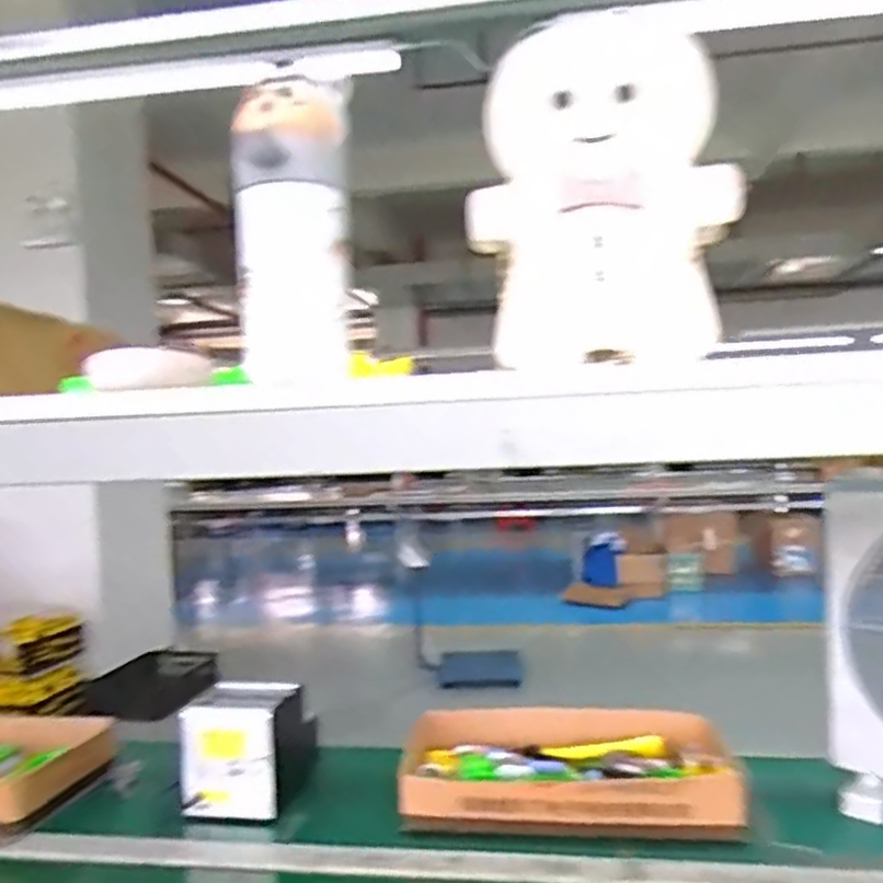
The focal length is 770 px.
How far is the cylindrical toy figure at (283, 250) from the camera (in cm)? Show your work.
Edges: (291, 80), (289, 385)
Physical size: about 20.9 cm
Size in the image = sqrt((291 - 289)^2 + (385 - 80)^2) = 305 px
Depth = focal length * physical size / size in the image = 770 * 20.9 / 305 = 52.8 cm
